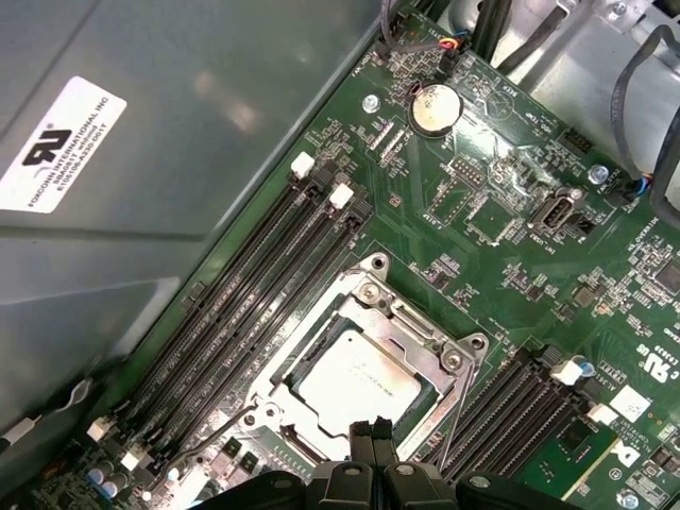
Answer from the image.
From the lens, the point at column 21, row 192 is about 8.1 centimetres away.
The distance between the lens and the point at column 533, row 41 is 18.9 centimetres.
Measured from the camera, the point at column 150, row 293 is 18.2 centimetres away.
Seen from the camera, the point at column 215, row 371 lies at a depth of 19.4 centimetres.
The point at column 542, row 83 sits 19.0 centimetres from the camera.
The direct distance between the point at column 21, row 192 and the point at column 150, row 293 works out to 10.7 centimetres.
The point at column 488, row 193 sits 18.0 centimetres from the camera.
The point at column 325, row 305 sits 18.7 centimetres from the camera.
